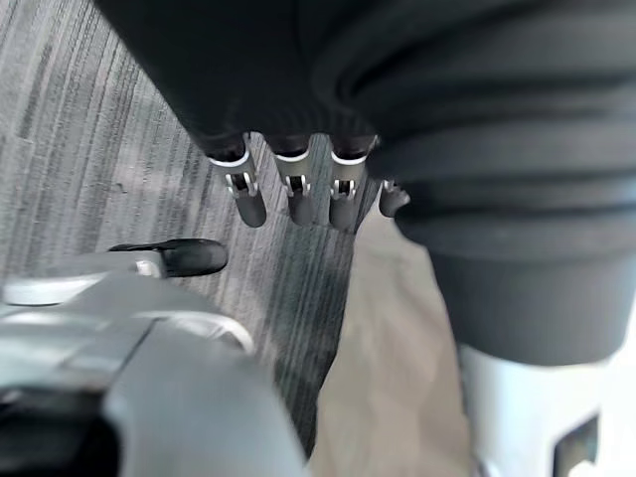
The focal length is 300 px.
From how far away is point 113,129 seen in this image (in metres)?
0.525

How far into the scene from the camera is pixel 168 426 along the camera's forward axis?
0.125 meters

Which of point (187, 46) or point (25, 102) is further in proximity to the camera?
point (25, 102)

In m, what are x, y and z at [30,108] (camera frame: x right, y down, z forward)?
(-0.500, -0.234, 0.503)

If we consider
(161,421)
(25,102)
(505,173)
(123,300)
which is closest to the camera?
(505,173)

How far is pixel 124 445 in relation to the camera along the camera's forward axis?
117 millimetres

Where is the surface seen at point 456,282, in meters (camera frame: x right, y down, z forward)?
(0.029, 0.008, 0.069)

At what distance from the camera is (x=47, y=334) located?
0.150 meters

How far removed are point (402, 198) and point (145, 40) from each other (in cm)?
12.0

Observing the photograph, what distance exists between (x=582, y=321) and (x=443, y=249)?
0.029 metres

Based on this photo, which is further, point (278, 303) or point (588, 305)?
point (278, 303)

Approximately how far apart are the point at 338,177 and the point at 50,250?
604 mm

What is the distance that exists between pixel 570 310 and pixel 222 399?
14.2cm

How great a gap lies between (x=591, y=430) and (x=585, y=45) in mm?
80

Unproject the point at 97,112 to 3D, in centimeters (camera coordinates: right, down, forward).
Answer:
(-39.5, -23.2, 52.1)

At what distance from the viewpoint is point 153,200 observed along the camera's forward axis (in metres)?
0.543

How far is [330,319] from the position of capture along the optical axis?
636 mm

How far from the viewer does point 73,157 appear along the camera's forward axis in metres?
0.518

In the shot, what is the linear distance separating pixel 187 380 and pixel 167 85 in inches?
5.04

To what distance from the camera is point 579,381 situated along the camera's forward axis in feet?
0.212

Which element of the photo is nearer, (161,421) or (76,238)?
(161,421)

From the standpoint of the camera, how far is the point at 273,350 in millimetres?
613

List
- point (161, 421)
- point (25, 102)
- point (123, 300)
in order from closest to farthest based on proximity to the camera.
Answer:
1. point (161, 421)
2. point (123, 300)
3. point (25, 102)
